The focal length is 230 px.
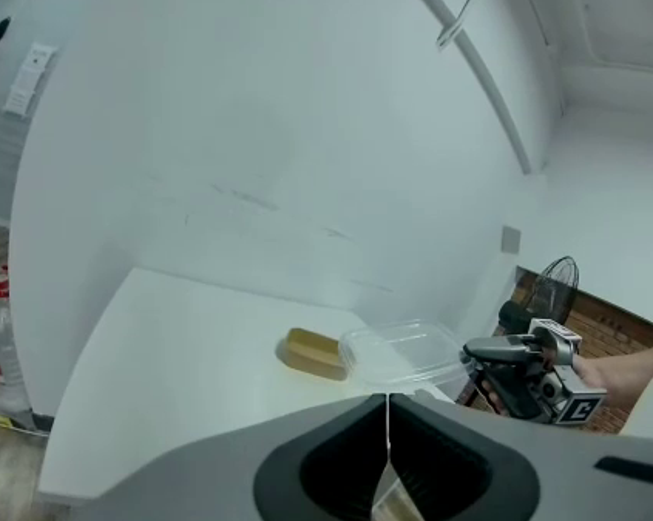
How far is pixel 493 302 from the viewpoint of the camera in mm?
1534

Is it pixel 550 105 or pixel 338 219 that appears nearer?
pixel 338 219

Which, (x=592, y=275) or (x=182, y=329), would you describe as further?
(x=592, y=275)

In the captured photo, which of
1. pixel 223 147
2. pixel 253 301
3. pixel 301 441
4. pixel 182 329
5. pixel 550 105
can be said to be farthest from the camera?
pixel 550 105

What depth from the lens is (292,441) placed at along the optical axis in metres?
0.063

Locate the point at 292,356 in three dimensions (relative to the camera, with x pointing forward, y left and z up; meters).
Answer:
(0.460, 0.075, -0.194)

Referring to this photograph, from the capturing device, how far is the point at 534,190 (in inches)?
51.50

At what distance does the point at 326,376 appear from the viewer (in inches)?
18.56

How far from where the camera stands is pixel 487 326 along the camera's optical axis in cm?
161.5

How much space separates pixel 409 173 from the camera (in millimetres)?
856

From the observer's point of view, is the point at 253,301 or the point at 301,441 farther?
the point at 253,301

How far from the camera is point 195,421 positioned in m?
0.279

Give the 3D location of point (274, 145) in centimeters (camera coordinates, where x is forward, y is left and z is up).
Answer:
(64.9, 15.6, 32.2)

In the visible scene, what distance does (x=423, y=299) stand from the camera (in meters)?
1.144

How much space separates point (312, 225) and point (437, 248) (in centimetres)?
65.7

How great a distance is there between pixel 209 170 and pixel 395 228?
67.7cm

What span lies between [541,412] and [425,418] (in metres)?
0.256

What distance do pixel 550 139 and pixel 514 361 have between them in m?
2.166

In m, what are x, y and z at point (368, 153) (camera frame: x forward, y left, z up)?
(0.762, -0.129, 0.369)

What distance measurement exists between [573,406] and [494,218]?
4.559 feet

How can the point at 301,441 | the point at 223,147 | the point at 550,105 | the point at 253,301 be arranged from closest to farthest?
the point at 301,441 → the point at 223,147 → the point at 253,301 → the point at 550,105

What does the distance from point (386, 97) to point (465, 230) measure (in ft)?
2.610

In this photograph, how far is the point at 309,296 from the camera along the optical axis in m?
0.854
